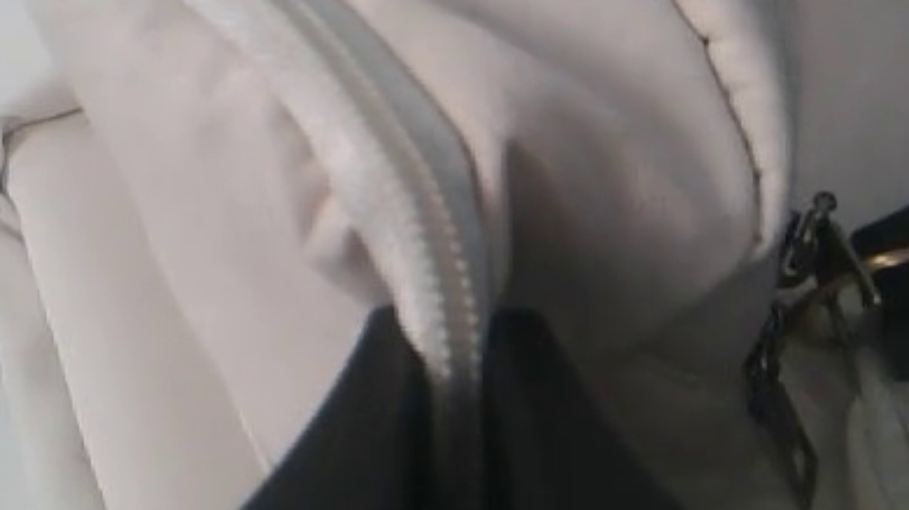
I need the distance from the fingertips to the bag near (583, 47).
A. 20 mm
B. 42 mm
B
